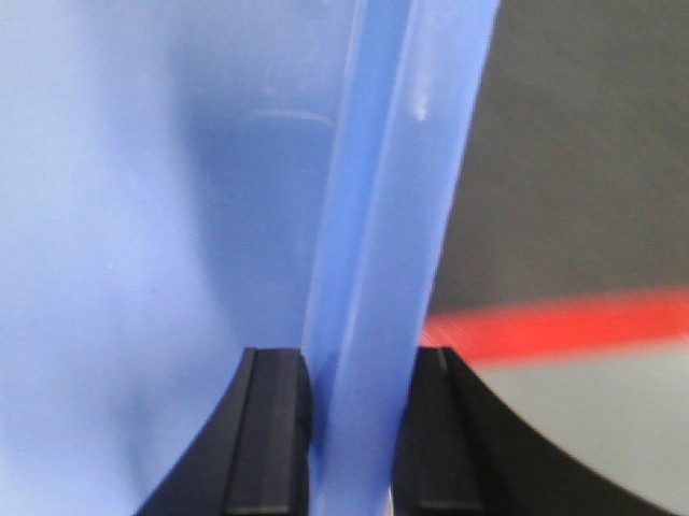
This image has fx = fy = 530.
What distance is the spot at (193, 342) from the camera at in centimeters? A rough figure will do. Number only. 17
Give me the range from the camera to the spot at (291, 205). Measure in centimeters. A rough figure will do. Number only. 16
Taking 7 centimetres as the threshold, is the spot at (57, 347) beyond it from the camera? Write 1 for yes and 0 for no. 1
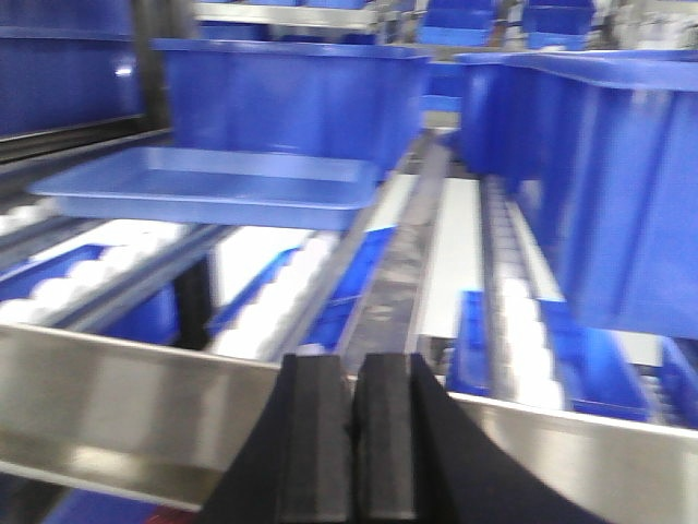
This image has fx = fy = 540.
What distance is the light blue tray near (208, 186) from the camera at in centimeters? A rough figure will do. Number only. 65
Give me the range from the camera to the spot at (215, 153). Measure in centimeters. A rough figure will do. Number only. 71
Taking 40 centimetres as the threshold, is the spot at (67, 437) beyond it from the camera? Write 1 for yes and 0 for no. 0
